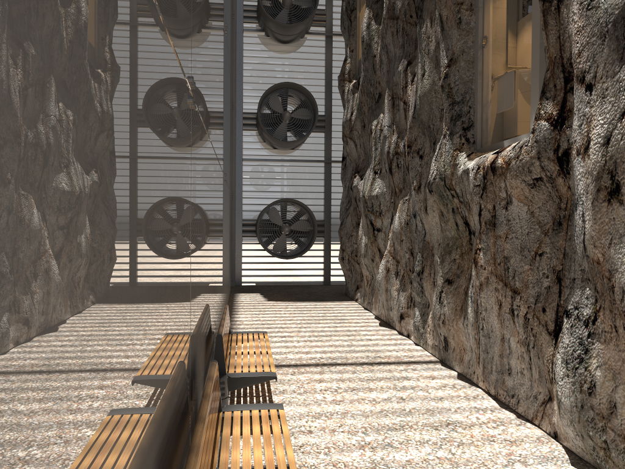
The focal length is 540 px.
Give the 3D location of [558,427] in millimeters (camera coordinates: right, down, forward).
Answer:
(1975, 1544, 4340)

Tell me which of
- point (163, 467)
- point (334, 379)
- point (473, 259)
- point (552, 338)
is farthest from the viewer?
point (334, 379)

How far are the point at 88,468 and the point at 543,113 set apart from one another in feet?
14.8

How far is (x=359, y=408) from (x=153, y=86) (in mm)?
4050

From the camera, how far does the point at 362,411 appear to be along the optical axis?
5.07m

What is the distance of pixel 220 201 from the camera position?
7.20 m

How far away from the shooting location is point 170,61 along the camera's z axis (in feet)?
7.59

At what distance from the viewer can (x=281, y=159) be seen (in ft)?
50.4

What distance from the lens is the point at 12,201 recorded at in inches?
29.1

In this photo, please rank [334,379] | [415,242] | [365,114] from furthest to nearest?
1. [365,114]
2. [415,242]
3. [334,379]

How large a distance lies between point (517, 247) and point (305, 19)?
11.0m

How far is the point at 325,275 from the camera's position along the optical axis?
1574 cm

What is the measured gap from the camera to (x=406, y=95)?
28.1ft

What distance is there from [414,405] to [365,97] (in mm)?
7456

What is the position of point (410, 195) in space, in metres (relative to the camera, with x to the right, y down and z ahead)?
(1.54, -0.62, 8.51)

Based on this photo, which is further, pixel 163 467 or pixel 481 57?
pixel 481 57

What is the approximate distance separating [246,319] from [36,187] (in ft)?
30.7

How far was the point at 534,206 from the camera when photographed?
4.87 metres

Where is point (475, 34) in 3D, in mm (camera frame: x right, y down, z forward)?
(1888, -2320, 6281)

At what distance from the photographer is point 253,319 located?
394 inches

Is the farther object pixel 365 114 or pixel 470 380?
pixel 365 114

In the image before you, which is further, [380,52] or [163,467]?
[380,52]

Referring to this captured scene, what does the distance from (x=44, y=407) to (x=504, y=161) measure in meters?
4.87
